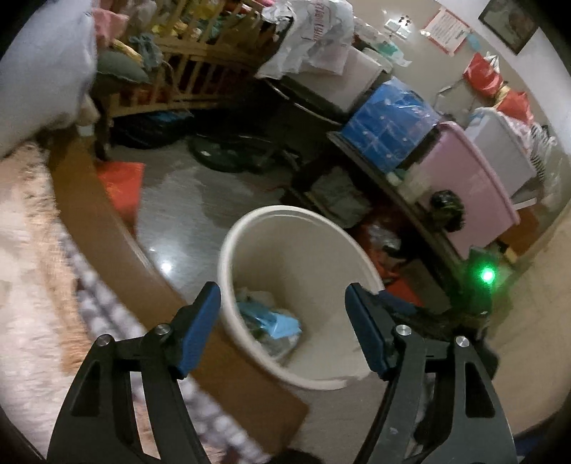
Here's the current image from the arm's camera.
How far off is the pink tub at (468, 178) from whoever took this picture?
Depth: 68.6 cm.
Say the depth of the point at (258, 238).
About 33.5 cm.
I'd like the distance from the camera to the point at (340, 92).
Close to 90.1 cm.
Of the point at (380, 63) and the point at (284, 410), which lies nearer to the camera?
The point at (284, 410) is closest.
If you stretched a string from the pink tub at (468, 178) straight to the point at (318, 107), how long would it be?
My estimate is 75.2 cm.
Which would the camera see as farther away: the point at (318, 107) or the point at (296, 185)?
The point at (296, 185) is deeper.
Is the point at (136, 213) out past 30 cm from the camera?
Yes.
How far is the point at (284, 410) away from the point at (340, 92)?
The distance is about 117.2 cm.
